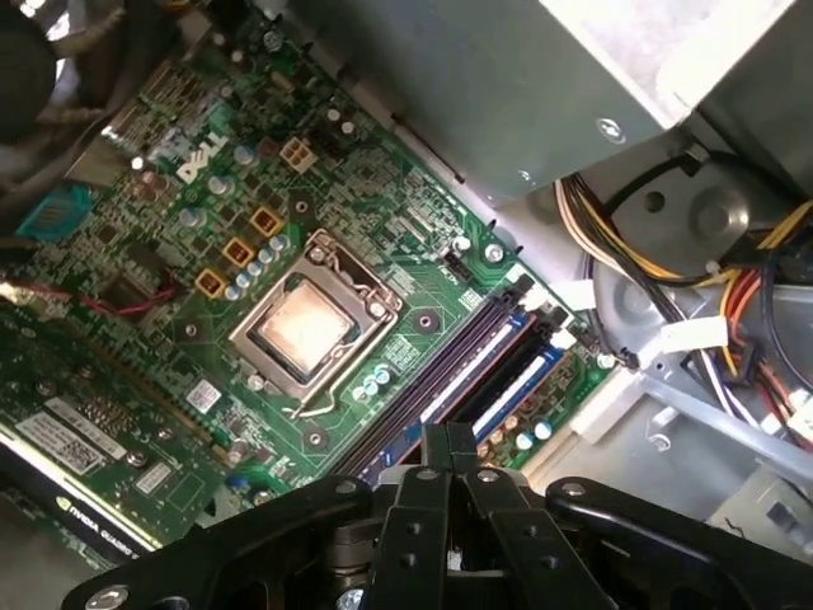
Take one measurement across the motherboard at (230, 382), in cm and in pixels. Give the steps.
Real span ≈ 17.4 cm
Endpoints: (113, 506), (430, 173)
Span in the image = √((430 - 113)² + (506 - 173)²) = 460 px
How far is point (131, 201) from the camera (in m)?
0.22
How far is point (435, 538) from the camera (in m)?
0.09
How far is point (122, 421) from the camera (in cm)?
19.5
